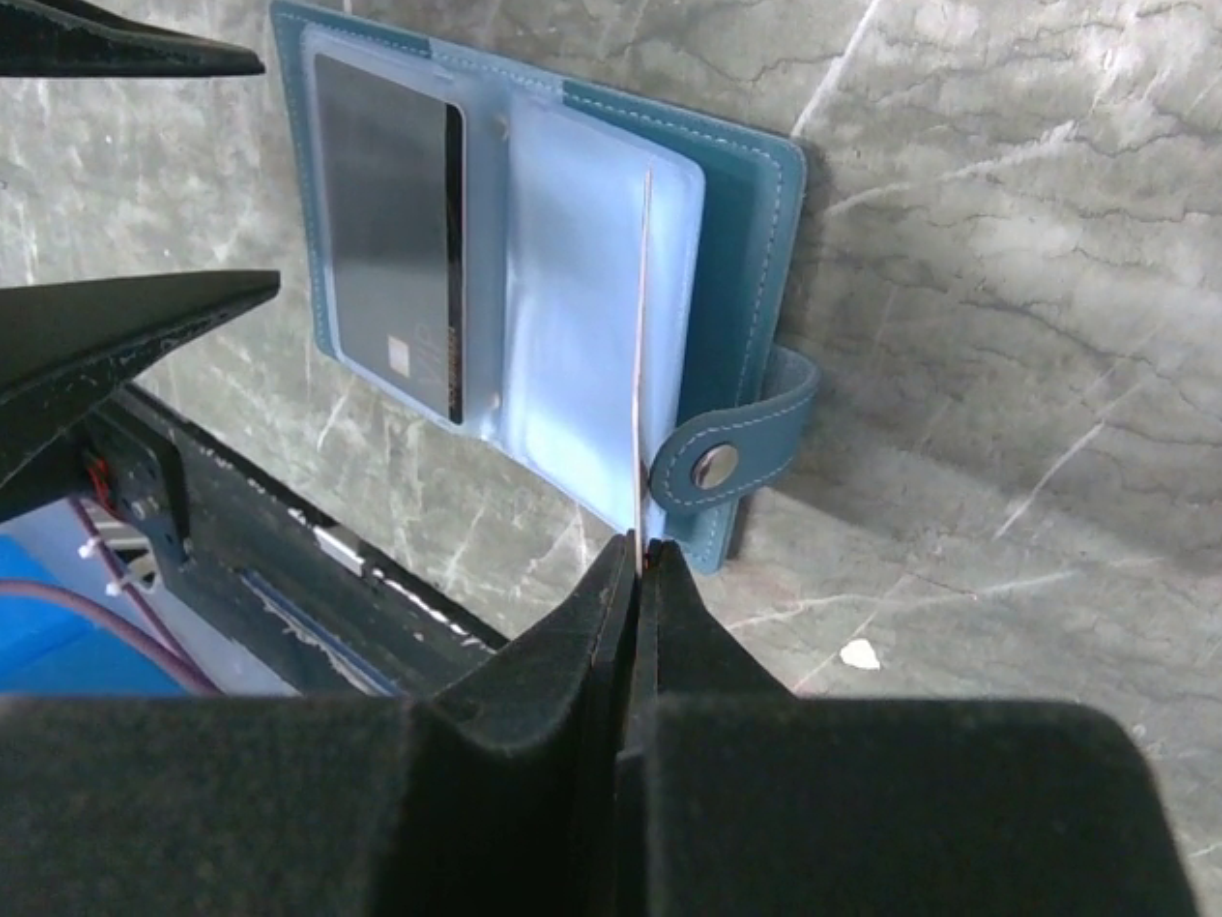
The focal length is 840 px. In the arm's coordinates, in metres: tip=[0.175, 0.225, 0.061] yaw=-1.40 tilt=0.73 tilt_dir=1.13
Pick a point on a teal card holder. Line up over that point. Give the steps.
Teal card holder: at (629, 190)
Where the gripper would land: (705, 509)
Gap right in the picture ≈ -0.032 m
Gap up in the picture ≈ 0.054 m
Picture right, in the arm's axes = (cos(yaw), sin(yaw)) = (cos(-1.40), sin(-1.40)) = (0.170, -0.985)
Picture up, in the arm's axes = (-sin(yaw), cos(yaw)) = (0.985, 0.170)
Move = gap right * picture right + gap up * picture up = -0.032 * (0.170, -0.985) + 0.054 * (0.985, 0.170) = (0.048, 0.041) m
Goal = tip + move = (0.175, 0.225) + (0.048, 0.041) = (0.223, 0.266) m
Distance to move = sqrt(0.048^2 + 0.041^2) = 0.063 m
Lined up to begin with (within 0.02 m)? 0.063 >= 0.02, so no
